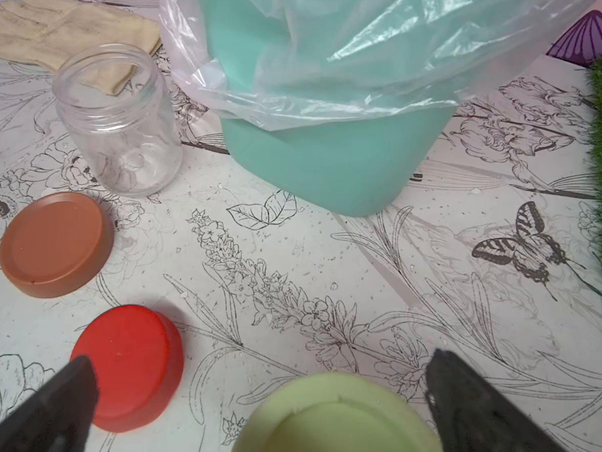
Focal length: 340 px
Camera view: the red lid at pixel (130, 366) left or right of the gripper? Left for the red lid at pixel (130, 366).
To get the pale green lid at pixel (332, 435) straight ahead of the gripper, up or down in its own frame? Shift down.
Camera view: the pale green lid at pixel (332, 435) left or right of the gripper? Right for the pale green lid at pixel (332, 435).
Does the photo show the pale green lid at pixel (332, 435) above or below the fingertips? In the photo, the pale green lid at pixel (332, 435) is below the fingertips.
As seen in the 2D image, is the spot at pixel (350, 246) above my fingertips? Yes.
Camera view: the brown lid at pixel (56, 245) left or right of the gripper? Left for the brown lid at pixel (56, 245).
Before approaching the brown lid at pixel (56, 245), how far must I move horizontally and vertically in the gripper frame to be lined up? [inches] It's 6.6 in left and 3.1 in down.
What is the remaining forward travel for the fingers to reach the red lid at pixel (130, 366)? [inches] That'd be 3.3 in.
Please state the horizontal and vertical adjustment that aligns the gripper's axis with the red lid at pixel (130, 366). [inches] Move the gripper 3.4 in left and 4.3 in down.
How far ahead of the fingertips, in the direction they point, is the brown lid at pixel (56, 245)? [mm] Approximately 161 mm.
